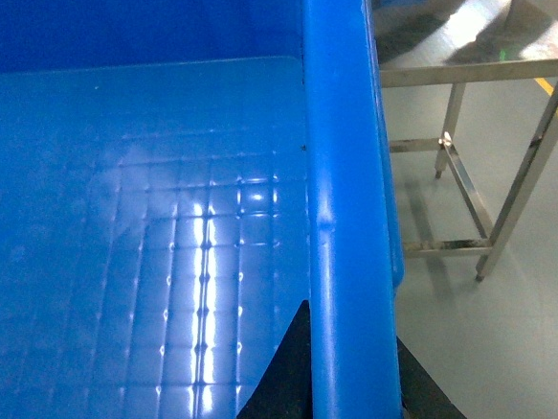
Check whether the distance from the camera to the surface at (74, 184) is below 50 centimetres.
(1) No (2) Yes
(2)
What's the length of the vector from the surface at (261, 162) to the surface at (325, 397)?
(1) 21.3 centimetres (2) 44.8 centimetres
(1)
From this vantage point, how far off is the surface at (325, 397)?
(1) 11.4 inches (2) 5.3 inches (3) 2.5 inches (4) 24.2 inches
(3)
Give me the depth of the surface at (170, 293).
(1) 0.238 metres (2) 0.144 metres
(1)
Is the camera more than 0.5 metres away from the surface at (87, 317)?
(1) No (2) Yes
(1)
